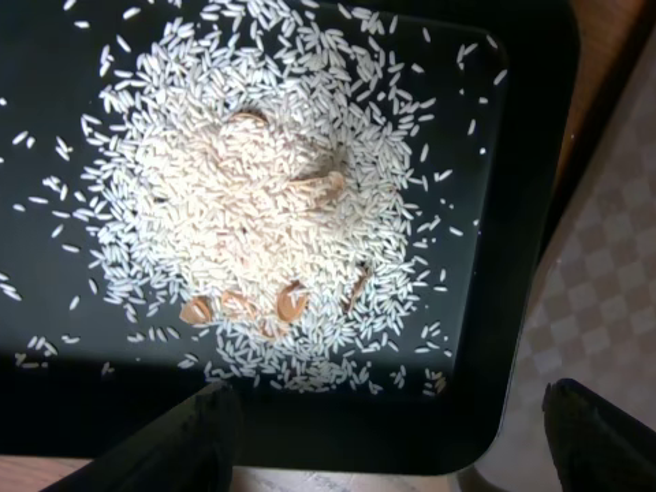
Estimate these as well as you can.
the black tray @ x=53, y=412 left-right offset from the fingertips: Left by 137mm.
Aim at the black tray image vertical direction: Down.
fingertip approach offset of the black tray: 61mm.
